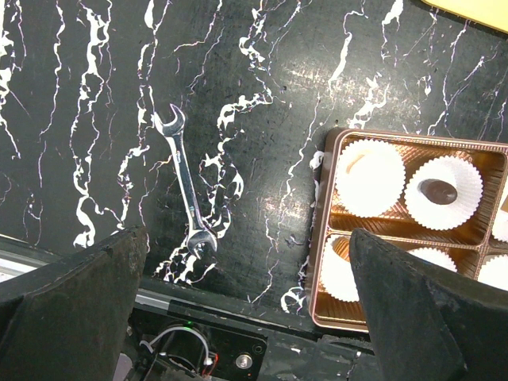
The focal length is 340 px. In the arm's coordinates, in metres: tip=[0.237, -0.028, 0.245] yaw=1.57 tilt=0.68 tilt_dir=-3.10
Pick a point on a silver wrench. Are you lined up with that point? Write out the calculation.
Silver wrench: at (200, 236)
Going straight down, the gripper lands at: (256, 168)
Error right in the picture ~ -0.064 m
Error up in the picture ~ -0.079 m
Picture right, in the arm's axes = (cos(yaw), sin(yaw)) = (cos(1.57), sin(1.57)) = (0.001, 1.000)
Picture up, in the arm's axes = (-sin(yaw), cos(yaw)) = (-1.000, 0.001)
Move = error right * picture right + error up * picture up = -0.064 * (0.001, 1.000) + (-0.079) * (-1.000, 0.001) = (0.079, -0.064) m
Goal = tip + move = (0.237, -0.028) + (0.079, -0.064) = (0.316, -0.092) m
Length of the move = sqrt(0.079**2 + (-0.064)**2) = 0.102 m
Lined up (within 0.02 m)? 0.102 >= 0.02, so no
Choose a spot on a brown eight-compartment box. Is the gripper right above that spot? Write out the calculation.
Brown eight-compartment box: at (467, 241)
Going straight down, the gripper lands at: (256, 168)
Error right in the picture ~ 0.210 m
Error up in the picture ~ -0.066 m
Picture right, in the arm's axes = (cos(yaw), sin(yaw)) = (cos(1.57), sin(1.57)) = (0.001, 1.000)
Picture up, in the arm's axes = (-sin(yaw), cos(yaw)) = (-1.000, 0.001)
Move = error right * picture right + error up * picture up = 0.210 * (0.001, 1.000) + (-0.066) * (-1.000, 0.001) = (0.066, 0.210) m
Goal = tip + move = (0.237, -0.028) + (0.066, 0.210) = (0.303, 0.182) m
Length of the move = sqrt(0.066**2 + 0.210**2) = 0.220 m
Lined up (within 0.02 m)? 0.220 >= 0.02, so no
